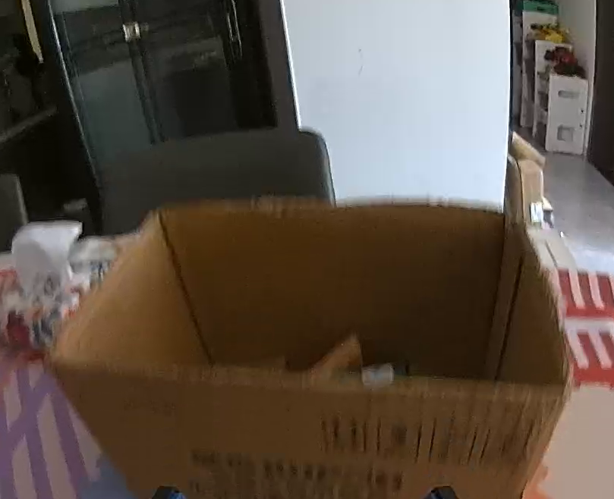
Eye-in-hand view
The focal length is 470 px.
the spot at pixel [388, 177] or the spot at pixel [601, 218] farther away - the spot at pixel [601, 218]
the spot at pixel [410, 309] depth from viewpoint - 0.30 meters
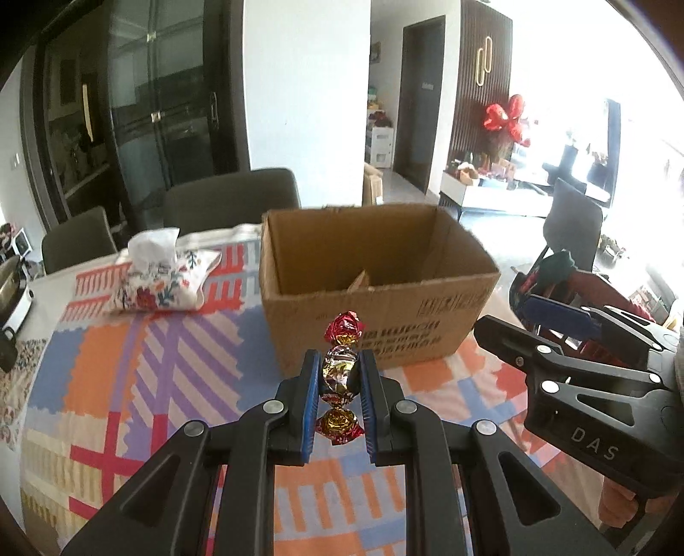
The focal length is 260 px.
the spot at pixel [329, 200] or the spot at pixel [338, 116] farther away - the spot at pixel [329, 200]
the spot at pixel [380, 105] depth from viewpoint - 3.08 meters
